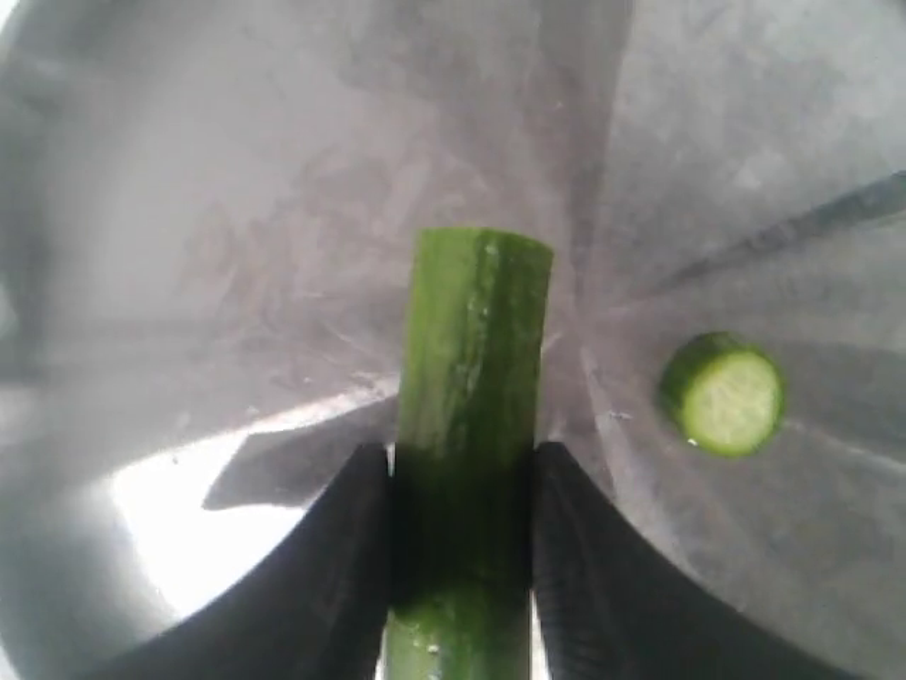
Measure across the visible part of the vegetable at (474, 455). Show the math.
Actual size ≈ 2.1 cm
Endpoints: (395, 451), (529, 459)
Size in the image = √((529 − 395)² + (459 − 451)²) = 134 px
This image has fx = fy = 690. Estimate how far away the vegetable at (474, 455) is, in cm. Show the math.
Depth = focal length × actual size / size in the image = 690 × 2.1 / 134 = 10.8 cm
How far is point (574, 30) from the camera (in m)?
0.158
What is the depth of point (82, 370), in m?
0.152
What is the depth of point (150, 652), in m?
0.063
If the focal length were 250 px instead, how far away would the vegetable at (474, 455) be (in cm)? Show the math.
Depth = focal length × actual size / size in the image = 250 × 2.1 / 134 = 3.9 cm
